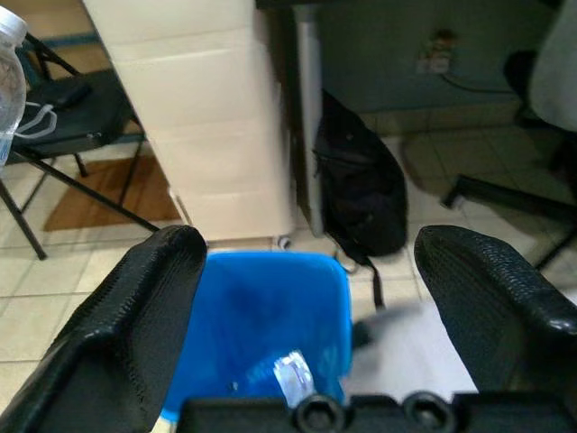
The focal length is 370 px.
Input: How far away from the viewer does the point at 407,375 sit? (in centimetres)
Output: 35.6 centimetres
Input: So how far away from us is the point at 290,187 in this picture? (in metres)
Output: 0.960 metres
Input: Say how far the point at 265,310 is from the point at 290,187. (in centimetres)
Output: 34.7 centimetres
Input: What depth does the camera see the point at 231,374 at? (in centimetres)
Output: 74.4 centimetres
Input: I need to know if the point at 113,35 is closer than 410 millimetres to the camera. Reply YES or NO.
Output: NO
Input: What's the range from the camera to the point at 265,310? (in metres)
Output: 0.742 metres
